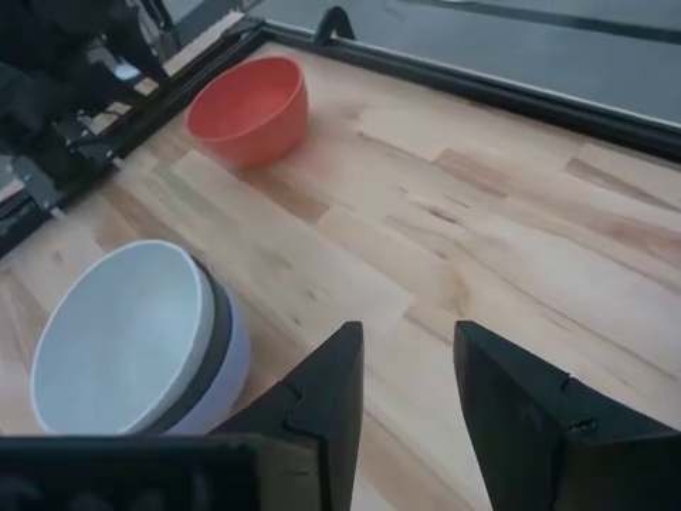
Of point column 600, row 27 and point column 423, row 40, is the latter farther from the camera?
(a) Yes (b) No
(a) Yes
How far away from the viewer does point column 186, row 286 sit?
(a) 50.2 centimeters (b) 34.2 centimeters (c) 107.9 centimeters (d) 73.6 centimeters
(b) 34.2 centimeters
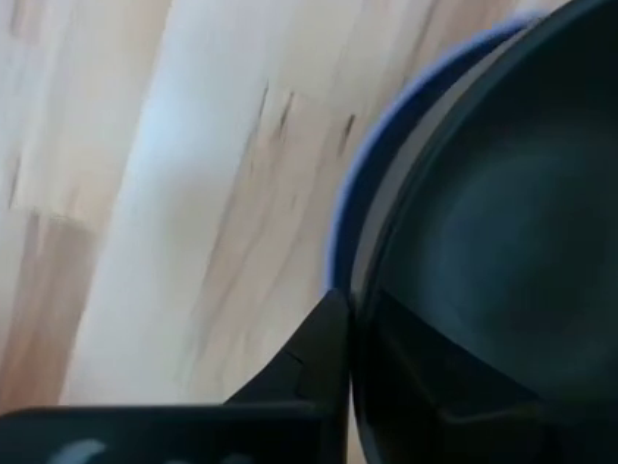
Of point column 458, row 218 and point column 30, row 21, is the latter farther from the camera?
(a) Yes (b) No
(a) Yes
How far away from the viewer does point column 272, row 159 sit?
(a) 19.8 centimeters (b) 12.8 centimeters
(a) 19.8 centimeters
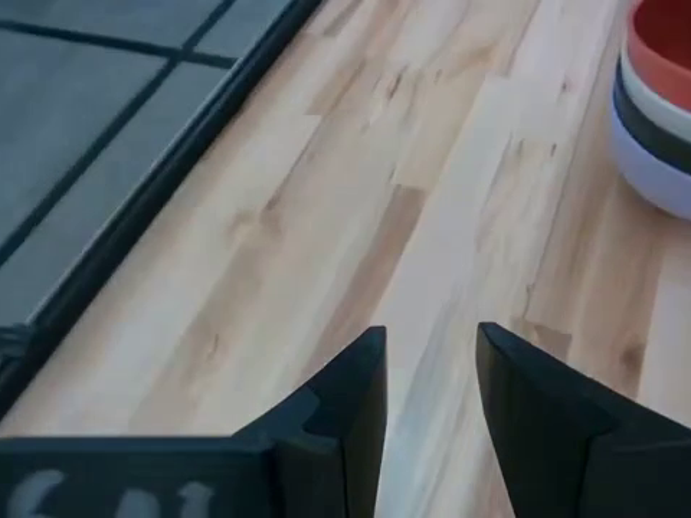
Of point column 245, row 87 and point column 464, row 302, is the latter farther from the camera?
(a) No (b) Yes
(a) No
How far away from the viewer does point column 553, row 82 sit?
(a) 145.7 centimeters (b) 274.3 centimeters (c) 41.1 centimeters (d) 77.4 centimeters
(c) 41.1 centimeters
